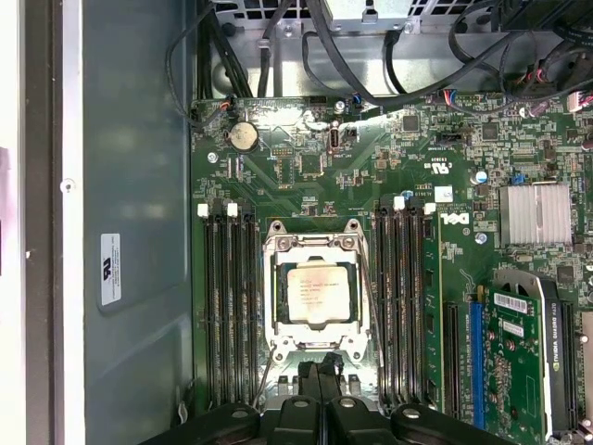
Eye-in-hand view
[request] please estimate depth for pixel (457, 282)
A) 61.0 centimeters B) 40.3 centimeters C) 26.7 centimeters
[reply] C)
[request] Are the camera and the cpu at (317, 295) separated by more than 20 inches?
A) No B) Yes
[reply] A)
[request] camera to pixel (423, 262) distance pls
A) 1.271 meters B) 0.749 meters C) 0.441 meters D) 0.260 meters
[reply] D)
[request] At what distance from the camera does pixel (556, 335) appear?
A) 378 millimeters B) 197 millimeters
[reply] B)
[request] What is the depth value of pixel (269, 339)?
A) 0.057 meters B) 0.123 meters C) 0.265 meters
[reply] C)
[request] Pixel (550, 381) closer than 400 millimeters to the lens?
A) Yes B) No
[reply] A)
